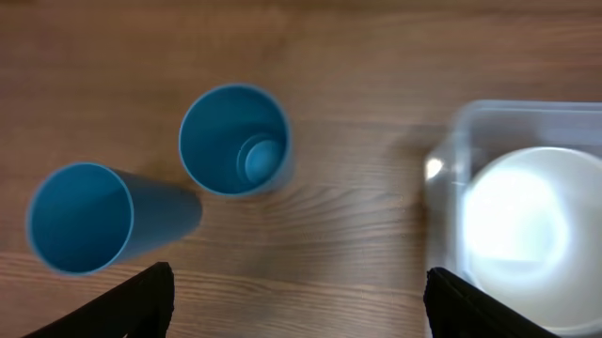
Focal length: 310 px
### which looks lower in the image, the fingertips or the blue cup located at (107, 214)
The fingertips are lower in the image.

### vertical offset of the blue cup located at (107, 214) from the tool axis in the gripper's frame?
You'd move 0.12 m down.

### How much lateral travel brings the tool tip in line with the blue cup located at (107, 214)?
0.21 m to the left, approximately.

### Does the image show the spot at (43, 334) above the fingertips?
No.

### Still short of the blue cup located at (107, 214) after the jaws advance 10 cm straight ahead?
yes

